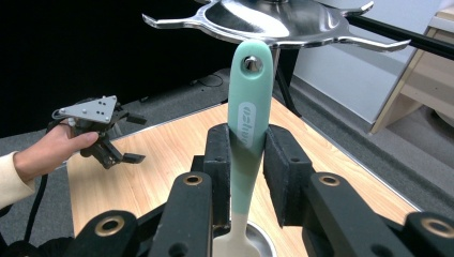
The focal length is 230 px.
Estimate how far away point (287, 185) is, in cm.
7.6
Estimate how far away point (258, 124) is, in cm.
9.9
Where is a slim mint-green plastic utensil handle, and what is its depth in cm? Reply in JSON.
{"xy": [251, 79], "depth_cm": 8.9}
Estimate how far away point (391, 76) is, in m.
1.282
